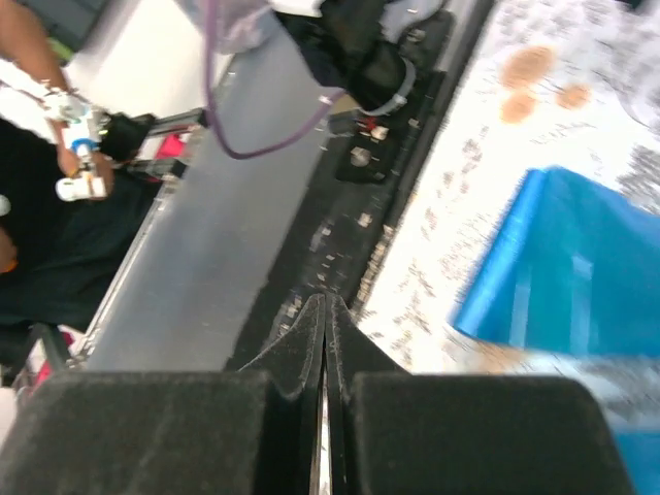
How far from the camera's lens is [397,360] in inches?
11.57

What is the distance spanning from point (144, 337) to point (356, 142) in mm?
413

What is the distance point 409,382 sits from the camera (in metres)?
0.034

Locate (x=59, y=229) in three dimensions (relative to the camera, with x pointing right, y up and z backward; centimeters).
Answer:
(-54.1, 4.5, -80.0)

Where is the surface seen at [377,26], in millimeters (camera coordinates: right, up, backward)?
(41, 193, -344)

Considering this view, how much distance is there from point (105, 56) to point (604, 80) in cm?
204.0

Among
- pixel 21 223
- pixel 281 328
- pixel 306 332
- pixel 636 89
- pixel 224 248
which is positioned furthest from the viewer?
pixel 21 223

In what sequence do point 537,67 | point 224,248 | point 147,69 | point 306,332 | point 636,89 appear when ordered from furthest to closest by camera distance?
1. point 147,69
2. point 224,248
3. point 537,67
4. point 636,89
5. point 306,332

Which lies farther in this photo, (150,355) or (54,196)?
(54,196)

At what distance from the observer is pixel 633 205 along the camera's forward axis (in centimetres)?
22.9

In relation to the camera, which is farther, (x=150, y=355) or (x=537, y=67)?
(x=150, y=355)

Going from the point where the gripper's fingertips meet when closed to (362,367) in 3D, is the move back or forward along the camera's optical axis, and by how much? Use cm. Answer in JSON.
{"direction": "back", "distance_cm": 6.6}

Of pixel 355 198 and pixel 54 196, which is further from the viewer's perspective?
pixel 54 196

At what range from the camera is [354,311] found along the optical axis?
1.131 feet

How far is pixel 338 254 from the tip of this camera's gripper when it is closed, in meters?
0.236

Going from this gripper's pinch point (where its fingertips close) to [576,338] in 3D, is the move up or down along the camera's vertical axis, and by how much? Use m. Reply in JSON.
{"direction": "down", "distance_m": 0.027}

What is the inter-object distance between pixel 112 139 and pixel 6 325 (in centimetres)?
46.5

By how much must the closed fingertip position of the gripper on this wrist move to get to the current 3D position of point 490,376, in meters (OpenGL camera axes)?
(0.015, 0.009, 0.115)

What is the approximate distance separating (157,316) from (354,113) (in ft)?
1.296

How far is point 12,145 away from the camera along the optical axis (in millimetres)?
746

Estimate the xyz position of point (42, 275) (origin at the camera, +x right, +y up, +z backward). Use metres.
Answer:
(-0.577, -0.048, -0.804)

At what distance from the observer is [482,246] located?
0.285 m

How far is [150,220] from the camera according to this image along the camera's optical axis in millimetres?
767

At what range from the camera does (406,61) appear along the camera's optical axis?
1.289 ft

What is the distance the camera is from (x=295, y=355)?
0.090 meters

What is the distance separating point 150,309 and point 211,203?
0.609 ft

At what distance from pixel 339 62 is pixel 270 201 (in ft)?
0.679
